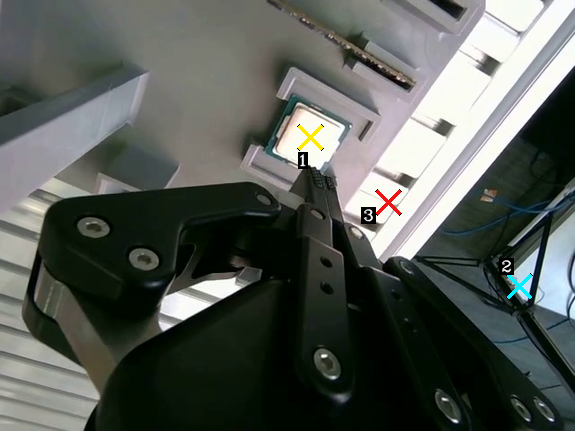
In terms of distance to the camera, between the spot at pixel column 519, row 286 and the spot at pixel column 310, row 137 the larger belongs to the spot at pixel column 519, row 286.
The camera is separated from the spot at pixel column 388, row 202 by 24 cm.
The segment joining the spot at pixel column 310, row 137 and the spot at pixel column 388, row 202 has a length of 8 cm.
